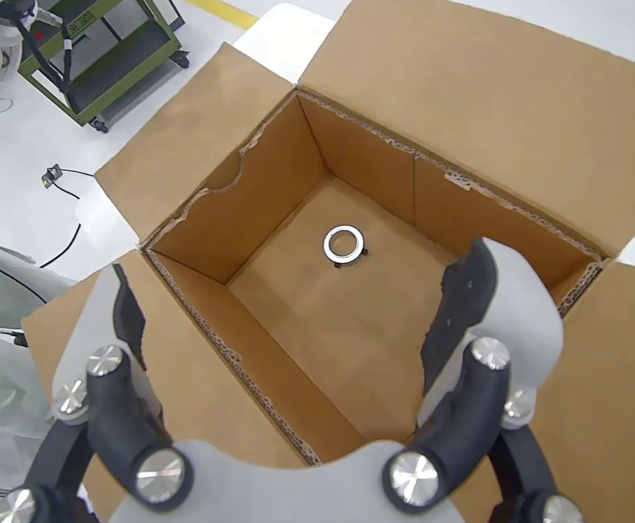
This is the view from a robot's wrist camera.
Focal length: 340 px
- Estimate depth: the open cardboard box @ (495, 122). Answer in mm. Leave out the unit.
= 244
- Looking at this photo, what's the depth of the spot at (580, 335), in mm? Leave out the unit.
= 194
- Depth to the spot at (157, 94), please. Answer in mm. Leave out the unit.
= 1594
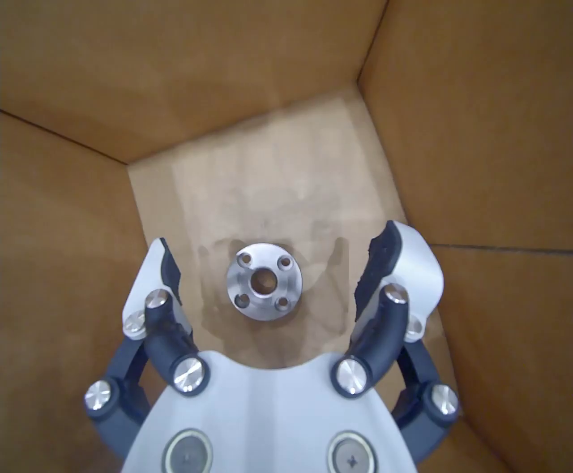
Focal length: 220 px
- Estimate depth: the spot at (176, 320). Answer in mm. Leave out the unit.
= 78
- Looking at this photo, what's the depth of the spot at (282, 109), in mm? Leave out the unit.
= 175
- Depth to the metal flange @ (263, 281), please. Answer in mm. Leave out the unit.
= 165
